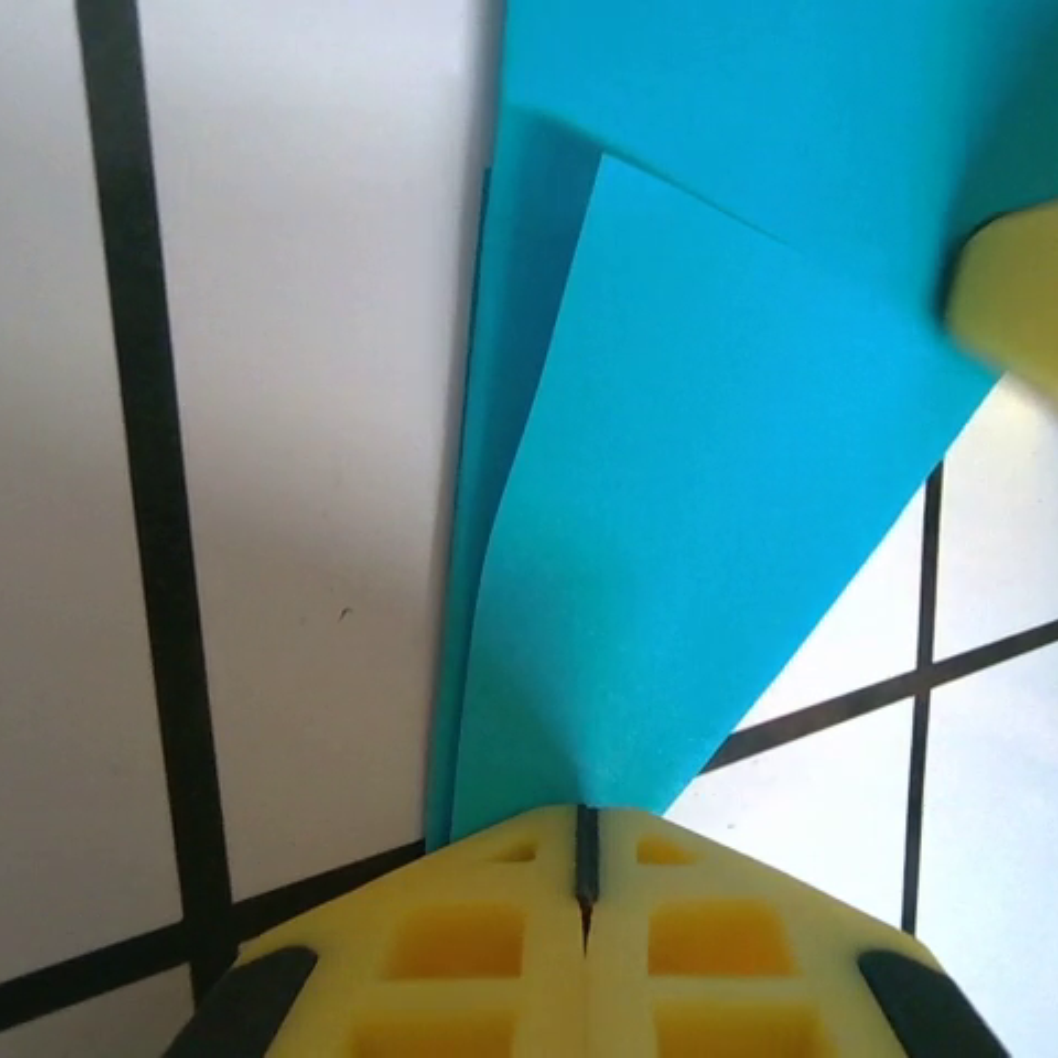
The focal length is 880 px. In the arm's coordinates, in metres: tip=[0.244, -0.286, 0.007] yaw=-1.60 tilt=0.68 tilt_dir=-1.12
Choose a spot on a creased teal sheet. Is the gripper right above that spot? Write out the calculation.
Creased teal sheet: pixel (717, 391)
Where the gripper would land: (575, 843)
Offset right in the picture ~ 0.018 m
Offset up in the picture ~ 0.049 m
Picture right, in the arm's axes = (cos(yaw), sin(yaw)) = (cos(-1.60), sin(-1.60)) = (-0.029, -1.000)
Picture up, in the arm's axes = (-sin(yaw), cos(yaw)) = (1.000, -0.029)
Move = offset right * picture right + offset up * picture up = 0.018 * (-0.029, -1.000) + 0.049 * (1.000, -0.029) = (0.048, -0.019) m
Goal = tip + move = (0.244, -0.286) + (0.048, -0.019) = (0.292, -0.305) m
Distance to move = sqrt(0.048**2 + (-0.019)**2) = 0.052 m
Lined up (within 0.02 m)? 0.052 >= 0.02, so no
